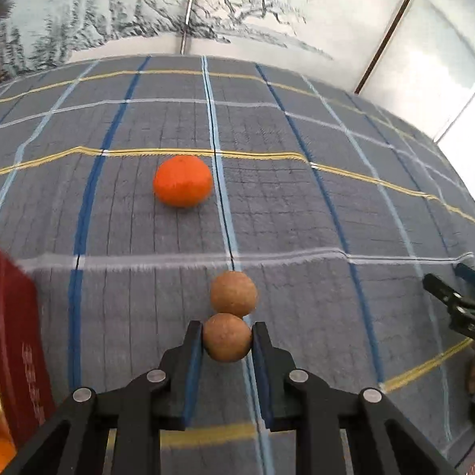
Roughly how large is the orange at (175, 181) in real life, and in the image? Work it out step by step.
Actual span: about 4.1 cm
Endpoints: (152, 181), (213, 181)
Span in pixels = 213 - 152 = 61 px
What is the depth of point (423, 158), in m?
0.360
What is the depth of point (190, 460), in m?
0.105
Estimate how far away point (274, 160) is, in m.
0.219
